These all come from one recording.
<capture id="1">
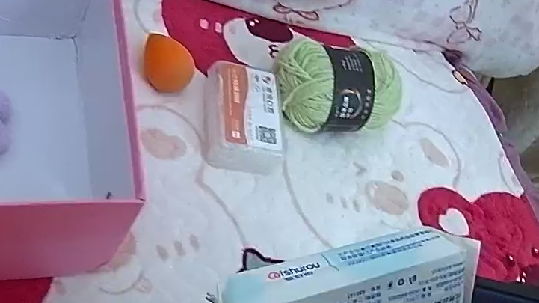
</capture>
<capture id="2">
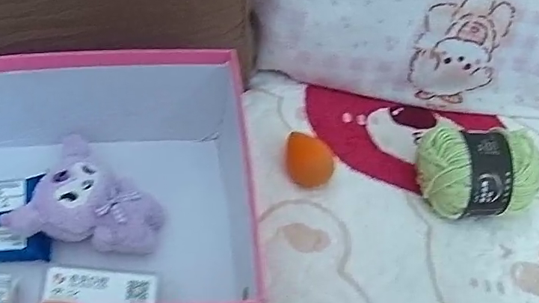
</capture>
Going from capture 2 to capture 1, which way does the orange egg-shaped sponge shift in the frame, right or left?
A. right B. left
B.
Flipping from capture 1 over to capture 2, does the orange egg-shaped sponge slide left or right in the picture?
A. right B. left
A.
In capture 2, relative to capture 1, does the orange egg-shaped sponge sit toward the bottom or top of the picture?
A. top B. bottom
B.
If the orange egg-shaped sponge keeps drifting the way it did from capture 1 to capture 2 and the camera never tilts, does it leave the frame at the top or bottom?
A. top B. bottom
B.
